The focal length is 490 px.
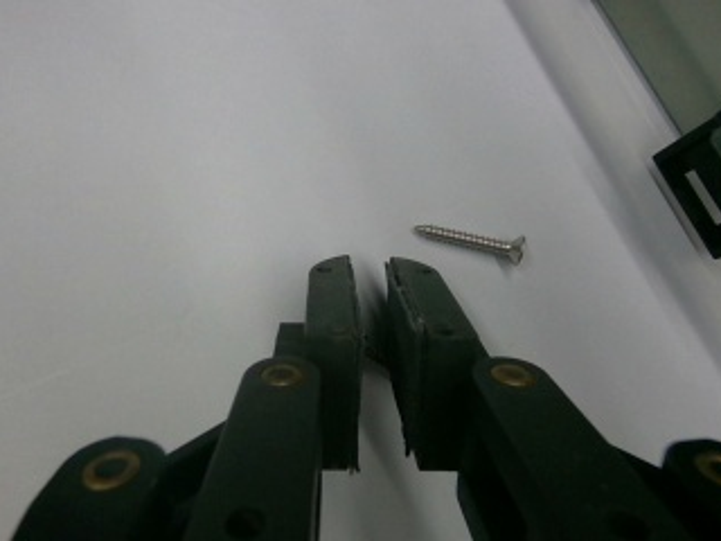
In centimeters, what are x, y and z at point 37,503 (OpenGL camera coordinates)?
(-3.4, -2.5, -4.9)

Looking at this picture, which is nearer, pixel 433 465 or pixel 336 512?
pixel 433 465

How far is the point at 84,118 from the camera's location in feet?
0.399

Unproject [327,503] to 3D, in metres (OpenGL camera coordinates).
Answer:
(-0.007, -0.050, -0.105)

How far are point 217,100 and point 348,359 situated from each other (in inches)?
3.28

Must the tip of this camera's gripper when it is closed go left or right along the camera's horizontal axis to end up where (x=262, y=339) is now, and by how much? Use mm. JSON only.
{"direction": "left", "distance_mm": 24}

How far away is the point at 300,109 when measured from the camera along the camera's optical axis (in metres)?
0.123

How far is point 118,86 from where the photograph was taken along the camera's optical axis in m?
0.123

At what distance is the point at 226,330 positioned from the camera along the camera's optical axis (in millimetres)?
112

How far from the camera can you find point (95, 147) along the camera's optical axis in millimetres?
120

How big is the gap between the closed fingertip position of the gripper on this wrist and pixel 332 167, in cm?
3.3

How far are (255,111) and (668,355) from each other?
0.369ft

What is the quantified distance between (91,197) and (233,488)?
96 mm

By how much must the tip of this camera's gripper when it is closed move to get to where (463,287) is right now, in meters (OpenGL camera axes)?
(0.022, 0.002, -0.002)

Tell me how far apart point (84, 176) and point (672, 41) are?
0.151 m

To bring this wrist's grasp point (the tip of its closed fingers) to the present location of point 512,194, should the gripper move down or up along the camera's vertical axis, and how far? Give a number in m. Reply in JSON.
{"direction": "up", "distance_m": 0.024}

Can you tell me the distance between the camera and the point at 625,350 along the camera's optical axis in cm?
11.3

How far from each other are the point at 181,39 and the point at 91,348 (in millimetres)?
83

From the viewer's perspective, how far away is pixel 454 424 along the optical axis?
76mm

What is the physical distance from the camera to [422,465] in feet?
0.254

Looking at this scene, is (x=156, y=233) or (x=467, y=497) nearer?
(x=467, y=497)

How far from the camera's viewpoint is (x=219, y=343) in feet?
0.365

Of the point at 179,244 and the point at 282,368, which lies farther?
the point at 179,244

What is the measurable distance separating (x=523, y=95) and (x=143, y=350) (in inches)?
4.38

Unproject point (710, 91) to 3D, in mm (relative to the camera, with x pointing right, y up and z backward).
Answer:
(85, 44, -124)
